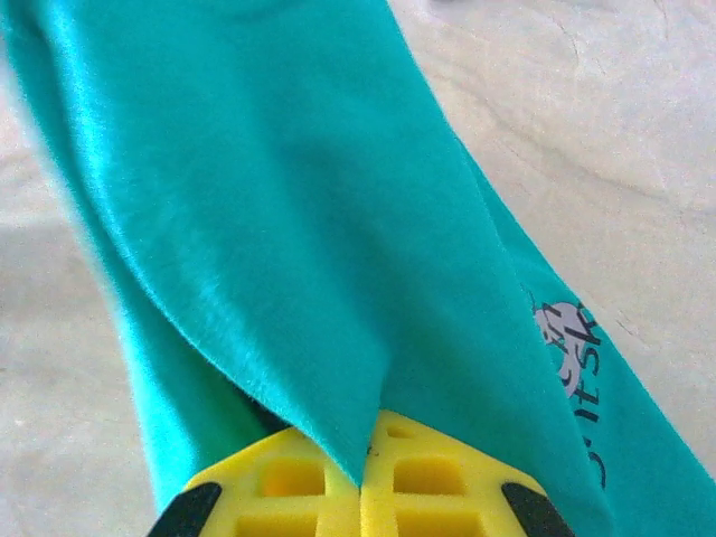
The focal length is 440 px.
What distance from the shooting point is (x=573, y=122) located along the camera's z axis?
0.255 m

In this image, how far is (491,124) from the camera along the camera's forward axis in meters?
0.265

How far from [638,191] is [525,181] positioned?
56 mm

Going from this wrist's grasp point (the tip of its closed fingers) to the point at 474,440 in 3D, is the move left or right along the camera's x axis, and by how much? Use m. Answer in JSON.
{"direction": "right", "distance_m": 0.027}

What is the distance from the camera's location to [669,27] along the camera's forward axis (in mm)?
274

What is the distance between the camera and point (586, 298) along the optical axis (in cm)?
20.7

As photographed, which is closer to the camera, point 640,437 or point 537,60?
point 640,437

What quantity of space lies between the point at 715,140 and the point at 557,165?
3.17 inches

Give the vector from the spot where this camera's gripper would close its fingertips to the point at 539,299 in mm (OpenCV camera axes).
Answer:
(79, -22, 97)

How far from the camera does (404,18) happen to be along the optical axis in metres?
0.327

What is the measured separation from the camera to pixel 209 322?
0.072 m

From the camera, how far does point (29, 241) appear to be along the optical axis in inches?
11.56

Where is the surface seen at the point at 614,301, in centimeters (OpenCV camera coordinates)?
(12.2, 1.5, 20.4)

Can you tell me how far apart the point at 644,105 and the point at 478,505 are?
276mm

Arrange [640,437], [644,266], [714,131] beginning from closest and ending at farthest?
[640,437] < [644,266] < [714,131]

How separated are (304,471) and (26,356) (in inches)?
10.09

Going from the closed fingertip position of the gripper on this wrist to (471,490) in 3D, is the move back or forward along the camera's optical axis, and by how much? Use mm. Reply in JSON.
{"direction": "back", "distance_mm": 32}

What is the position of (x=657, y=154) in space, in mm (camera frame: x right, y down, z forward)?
(164, -62, 235)

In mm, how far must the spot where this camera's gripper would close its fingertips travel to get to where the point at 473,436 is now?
28

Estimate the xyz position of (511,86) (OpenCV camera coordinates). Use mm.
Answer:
(101, -116, 277)

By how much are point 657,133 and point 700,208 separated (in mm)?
51

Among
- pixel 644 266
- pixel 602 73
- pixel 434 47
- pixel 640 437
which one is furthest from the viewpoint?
pixel 434 47

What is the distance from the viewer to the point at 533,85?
0.274 m

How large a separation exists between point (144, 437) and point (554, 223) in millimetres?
234

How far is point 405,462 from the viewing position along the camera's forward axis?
0.230ft

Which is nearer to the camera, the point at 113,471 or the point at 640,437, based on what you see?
the point at 640,437

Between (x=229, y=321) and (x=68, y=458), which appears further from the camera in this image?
(x=68, y=458)
